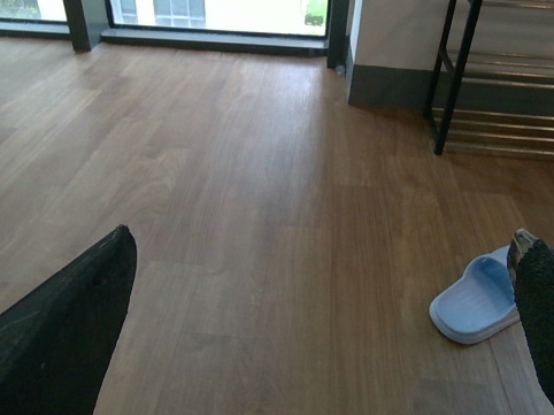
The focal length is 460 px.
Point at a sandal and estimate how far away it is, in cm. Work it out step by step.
Position in the image: (475, 298)
Endpoints: (464, 273), (497, 332)
Apparent span = sqrt((497 - 464)**2 + (332 - 273)**2) = 68 px
Actual span ~ 9.3 cm
Distance = focal length * actual span / apparent span = 460 * 9.3 / 68 = 62.9 cm
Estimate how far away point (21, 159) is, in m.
1.03
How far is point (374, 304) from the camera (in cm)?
70.3
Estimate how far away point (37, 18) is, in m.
1.84
